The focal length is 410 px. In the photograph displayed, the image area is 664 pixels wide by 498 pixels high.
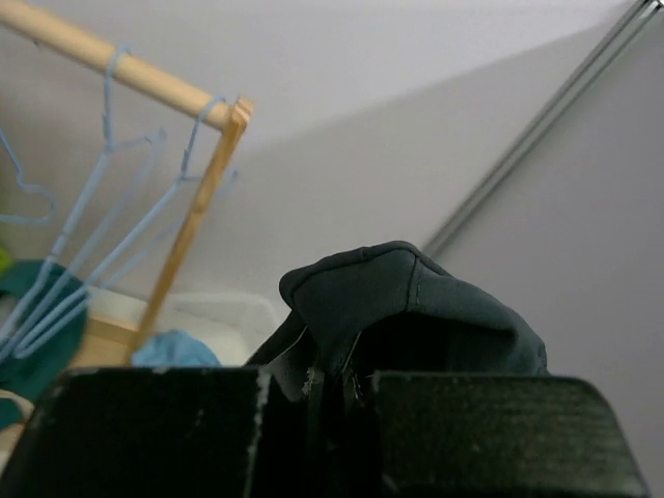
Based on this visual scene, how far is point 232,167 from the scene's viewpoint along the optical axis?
755 mm

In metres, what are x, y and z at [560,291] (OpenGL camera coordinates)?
(0.324, -0.079, -0.593)

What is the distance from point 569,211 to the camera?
63.5 centimetres

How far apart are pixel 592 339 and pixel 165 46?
0.740 m

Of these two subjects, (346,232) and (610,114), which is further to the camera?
(346,232)

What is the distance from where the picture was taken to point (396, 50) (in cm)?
64.5

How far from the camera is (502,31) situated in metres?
0.647

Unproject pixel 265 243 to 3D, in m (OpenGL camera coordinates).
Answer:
(-0.177, -0.010, -0.897)

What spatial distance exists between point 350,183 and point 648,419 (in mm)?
590

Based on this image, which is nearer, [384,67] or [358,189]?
[384,67]

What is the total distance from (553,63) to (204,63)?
58.7cm

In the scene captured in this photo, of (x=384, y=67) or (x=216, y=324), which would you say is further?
(x=216, y=324)

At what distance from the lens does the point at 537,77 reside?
0.707 m

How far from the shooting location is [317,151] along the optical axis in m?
0.753

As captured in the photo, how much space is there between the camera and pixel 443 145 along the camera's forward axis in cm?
77.5

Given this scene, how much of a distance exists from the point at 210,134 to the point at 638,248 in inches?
26.97

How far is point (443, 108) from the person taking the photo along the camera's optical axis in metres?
0.723
